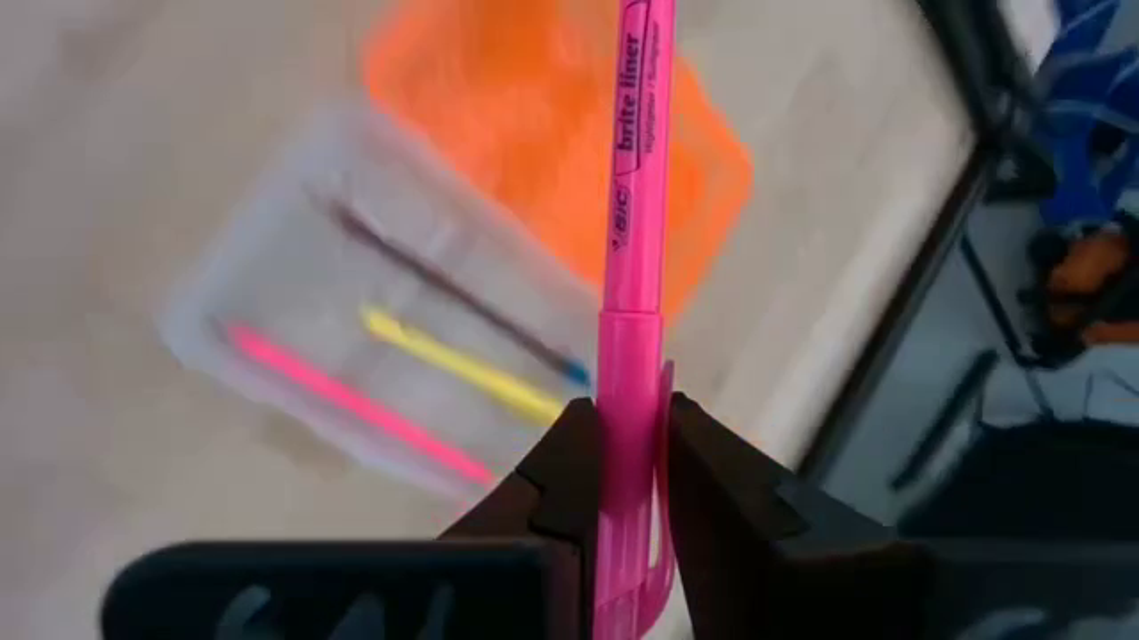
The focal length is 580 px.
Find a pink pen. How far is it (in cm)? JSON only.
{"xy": [634, 388], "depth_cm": 9.1}
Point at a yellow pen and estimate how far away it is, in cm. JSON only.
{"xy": [500, 384], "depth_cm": 33.0}
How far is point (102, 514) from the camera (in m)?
0.242
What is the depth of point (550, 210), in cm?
33.6
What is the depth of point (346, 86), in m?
0.274
